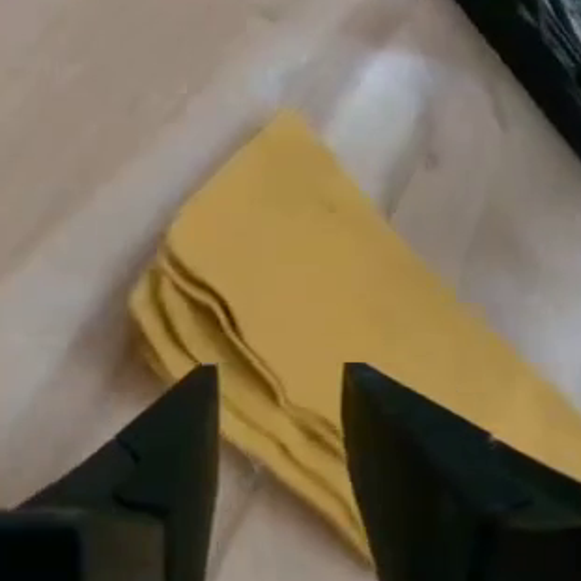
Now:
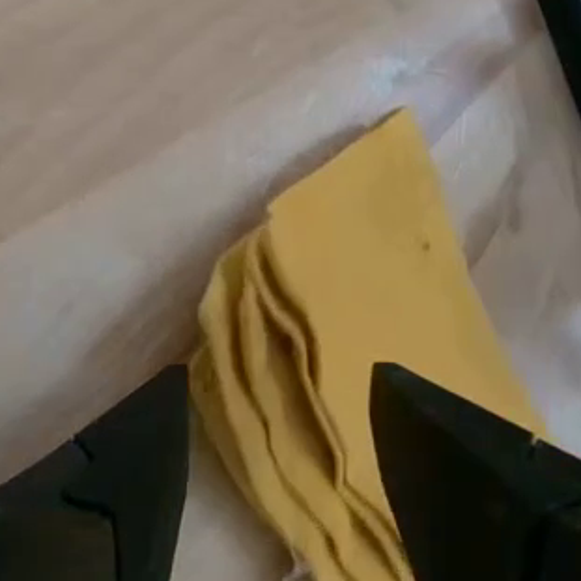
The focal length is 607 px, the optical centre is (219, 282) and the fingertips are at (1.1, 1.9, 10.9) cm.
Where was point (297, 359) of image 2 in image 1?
[219, 321]
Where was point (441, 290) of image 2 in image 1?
[357, 239]
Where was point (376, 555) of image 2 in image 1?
[326, 451]
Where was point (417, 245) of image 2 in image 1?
[323, 210]
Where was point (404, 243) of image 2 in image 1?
[309, 211]
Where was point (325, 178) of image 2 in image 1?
[225, 178]
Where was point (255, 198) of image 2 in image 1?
[172, 209]
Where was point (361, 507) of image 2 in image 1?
[305, 416]
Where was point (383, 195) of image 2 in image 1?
[282, 177]
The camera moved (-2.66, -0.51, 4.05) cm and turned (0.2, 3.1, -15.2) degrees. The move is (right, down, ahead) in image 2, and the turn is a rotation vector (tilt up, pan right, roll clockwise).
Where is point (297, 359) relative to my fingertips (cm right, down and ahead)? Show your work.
In image 1: (219, 321)
Lens distortion: small
Without the rotation = (219, 321) rotated by (-0.2, -3.1, 15.2) degrees = (176, 317)
Shift in x = 176 − 297 = -121 px
Pixels from centre = 176 − 219 = -43 px
Depth = (focal length × move right − pixels from centre × move ahead) / shift = (607 × (-2.66) − (-43) × 4.05) / (-121) = (-1614.62 − (-174.15)) / (-121) = -1440.47 / (-121) = 11.9 cm
Right of the camera = (x − centre x) × depth / focal length = (297 − 219) × 11.9 / 607 = 1.5 cm
Down from the camera = (y − centre y) × depth / focal length = (359 − 282) × 11.9 / 607 = 1.5 cm
Offset = (right, down, depth) − fingertips = (1.5, 1.5, 11.9) − (1.1, 1.9, 10.9) = (0.4, -0.4, 1.0) cm
Between the fingers? maybe
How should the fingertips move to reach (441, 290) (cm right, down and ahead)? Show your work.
In image 1: (357, 239)
Lens distortion: small
Without the rotation = (357, 239) rotated by (-0.2, -3.1, 15.2) degrees = (329, 275)
Shift in x = 329 − 441 = -112 px
Pixels from centre = 329 − 219 = 110 px
Depth = (focal length × move right − pixels from centre × move ahead) / shift = (607 × (-2.66) − 110 × 4.05) / (-112) = (-1614.62 − 445.5) / (-112) = -2060.12 / (-112) = 18.4 cm
Right of the camera = (x − centre x) × depth / focal length = (441 − 219) × 18.4 / 607 = 6.7 cm
Down from the camera = (y − centre y) × depth / focal length = (290 − 282) × 18.4 / 607 = 0.2 cm
Offset = (right, down, depth) − fingertips = (6.7, 0.2, 18.4) − (1.1, 1.9, 10.9) = (5.6, -1.7, 7.5) cm
Between the fingers? no
